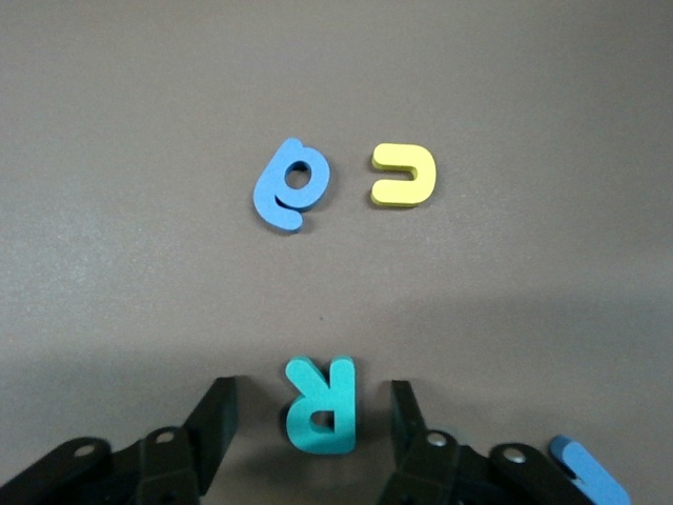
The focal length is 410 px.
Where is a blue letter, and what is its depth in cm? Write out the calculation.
Location: (321, 397)
Edges: (320, 371), (320, 453)
Apparent span = 453 - 371 = 82 px
True span ≈ 2.9 cm
Depth = focal length × true span / apparent span = 410 × 2.9 / 82 = 14.5 cm
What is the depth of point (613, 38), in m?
0.17
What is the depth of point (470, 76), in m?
0.17
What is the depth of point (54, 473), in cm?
9.6
